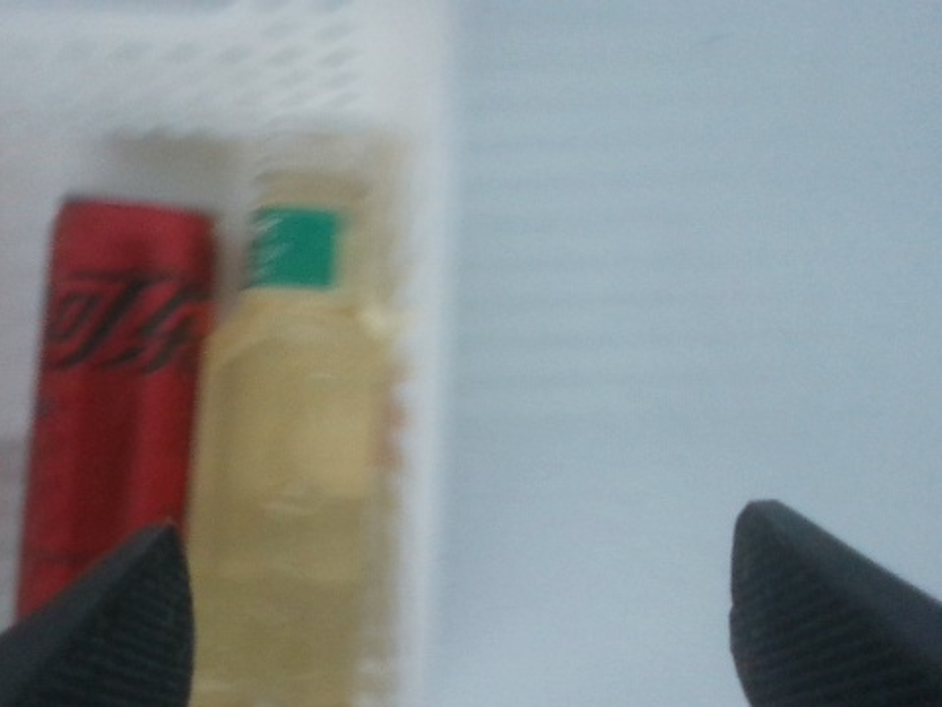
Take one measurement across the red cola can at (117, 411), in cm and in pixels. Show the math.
True size ≈ 5.0 cm
Edges: (37, 403), (191, 419)
Size in pixels = sqrt((191 - 37)^2 + (419 - 403)^2) = 155 px
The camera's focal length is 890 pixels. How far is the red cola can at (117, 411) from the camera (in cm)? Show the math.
Depth = focal length * true size / size in pixels = 890 * 5.0 / 155 = 28.7 cm
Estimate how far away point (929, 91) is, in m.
0.375
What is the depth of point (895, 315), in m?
0.366
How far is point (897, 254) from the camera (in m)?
0.368
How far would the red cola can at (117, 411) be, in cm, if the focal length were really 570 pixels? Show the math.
Depth = focal length * true size / size in pixels = 570 * 5.0 / 155 = 18.4 cm
